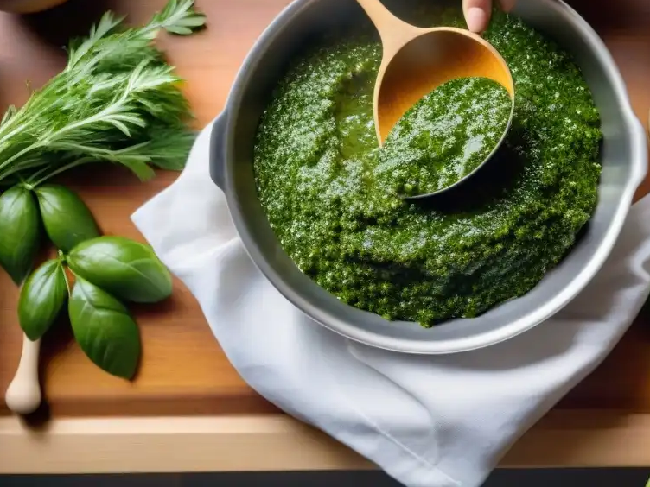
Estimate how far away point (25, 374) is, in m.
0.666
